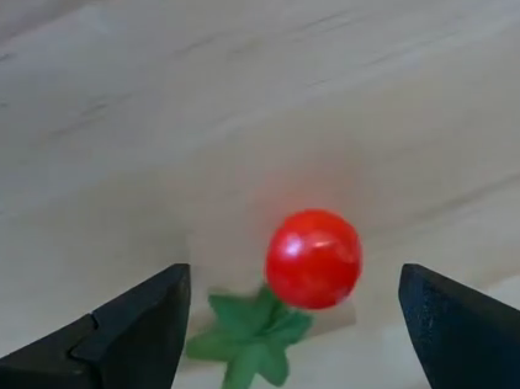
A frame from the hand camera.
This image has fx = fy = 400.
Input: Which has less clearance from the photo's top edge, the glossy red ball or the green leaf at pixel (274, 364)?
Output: The glossy red ball.
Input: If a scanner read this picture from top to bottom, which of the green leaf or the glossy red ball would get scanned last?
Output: The green leaf.
